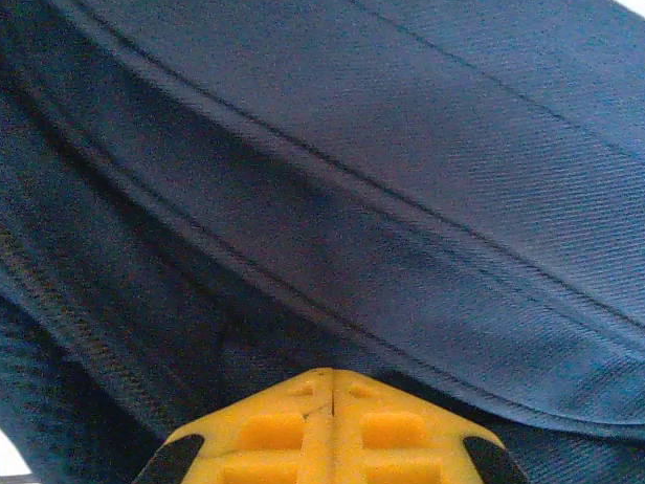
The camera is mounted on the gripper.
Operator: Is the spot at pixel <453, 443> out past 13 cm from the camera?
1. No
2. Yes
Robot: 1
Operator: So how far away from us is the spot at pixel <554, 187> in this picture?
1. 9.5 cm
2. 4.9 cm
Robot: 1
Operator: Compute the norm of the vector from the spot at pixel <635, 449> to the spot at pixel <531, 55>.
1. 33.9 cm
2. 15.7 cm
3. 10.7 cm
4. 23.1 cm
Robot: 3
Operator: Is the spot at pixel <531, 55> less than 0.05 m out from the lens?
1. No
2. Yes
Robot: 1
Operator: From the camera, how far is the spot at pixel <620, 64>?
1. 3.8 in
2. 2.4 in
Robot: 1
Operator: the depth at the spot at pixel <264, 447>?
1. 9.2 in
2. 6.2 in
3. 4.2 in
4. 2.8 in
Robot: 4
